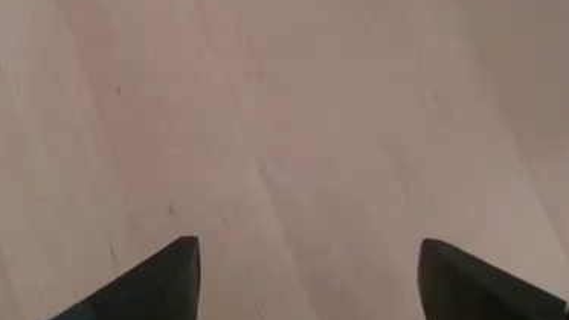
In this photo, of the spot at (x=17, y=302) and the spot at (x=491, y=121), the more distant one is the spot at (x=491, y=121).
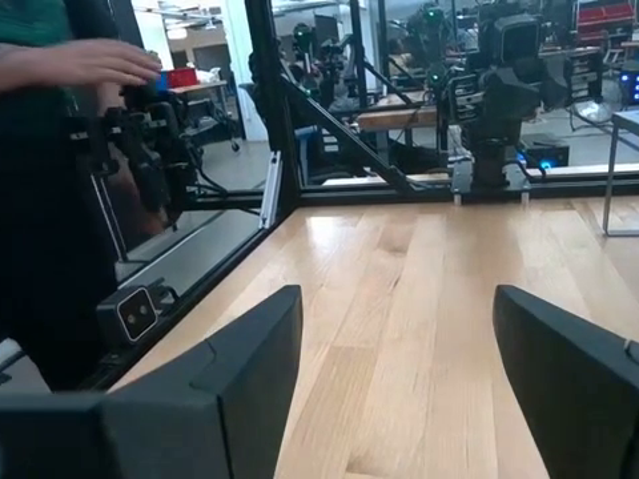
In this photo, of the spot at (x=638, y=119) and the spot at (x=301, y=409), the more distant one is the spot at (x=638, y=119).
